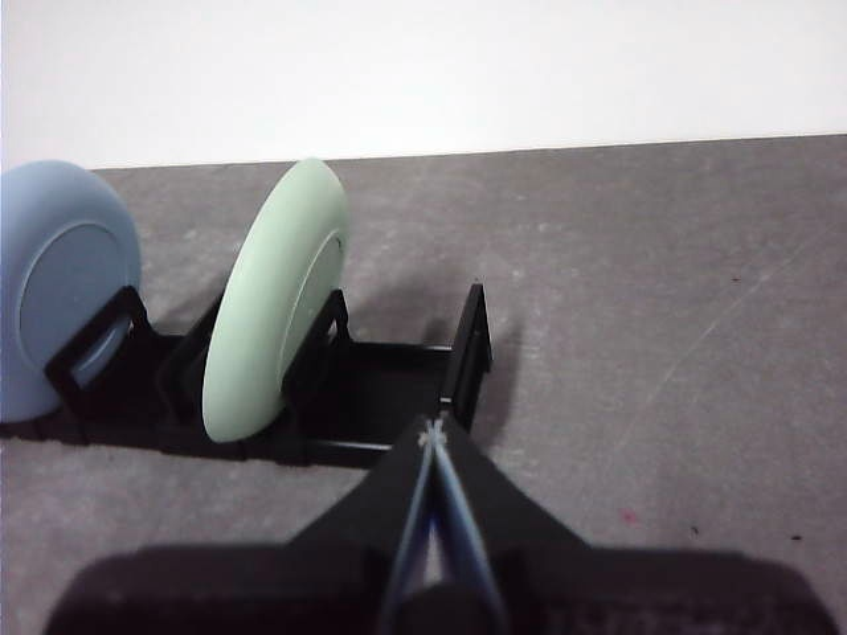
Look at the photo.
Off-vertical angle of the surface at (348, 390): 87 degrees
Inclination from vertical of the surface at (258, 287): 9 degrees
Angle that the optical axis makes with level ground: 38 degrees
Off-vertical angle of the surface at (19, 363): 19 degrees
